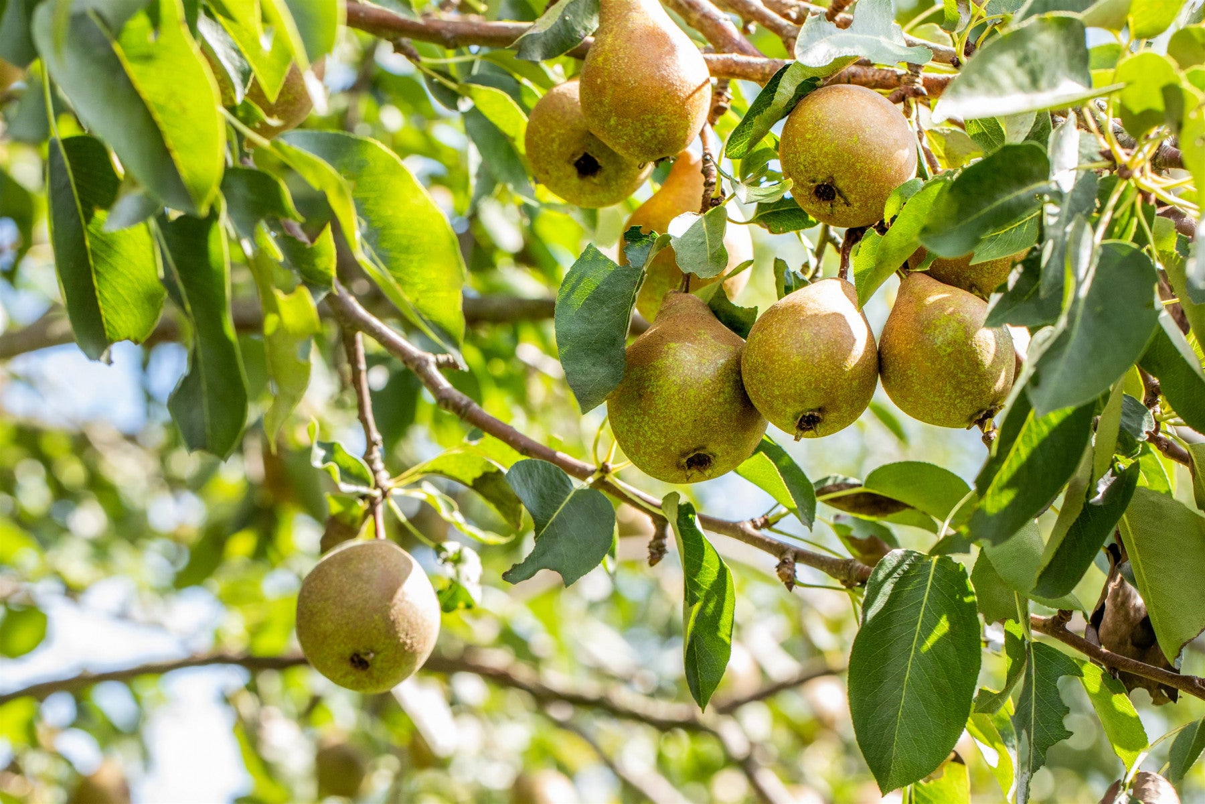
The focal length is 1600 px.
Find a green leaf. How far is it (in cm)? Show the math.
Position in the image: (211, 336)
Edges: (194, 218), (221, 457)
Size in pixels = √((221 − 194)² + (457 − 218)²) = 241 px
Actual size ≈ 8.7 cm
Distance = focal length × actual size / size in pixels = 1600 × 8.7 / 241 = 57.8 cm
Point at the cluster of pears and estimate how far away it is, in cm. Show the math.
Position in the image: (802, 372)
Edges: (608, 407), (1009, 336)
Size in pixels = √((1009 − 608)² + (407 − 336)²) = 407 px
Actual size ≈ 14.7 cm
Distance = focal length × actual size / size in pixels = 1600 × 14.7 / 407 = 57.8 cm
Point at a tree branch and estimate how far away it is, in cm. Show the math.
Position in the image: (553, 455)
Edges: (327, 301), (861, 581)
Size in pixels = √((861 − 327)² + (581 − 301)²) = 603 px
Actual size ≈ 28.6 cm
Distance = focal length × actual size / size in pixels = 1600 × 28.6 / 603 = 75.9 cm
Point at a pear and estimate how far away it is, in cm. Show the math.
Position in the image: (685, 398)
Edges: (682, 294), (687, 482)
Size in pixels = √((687 − 682)² + (482 − 294)²) = 188 px
Actual size ≈ 7.0 cm
Distance = focal length × actual size / size in pixels = 1600 × 7.0 / 188 = 59.6 cm
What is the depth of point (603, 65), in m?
0.64
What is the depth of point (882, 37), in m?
0.60
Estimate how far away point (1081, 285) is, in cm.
48.5
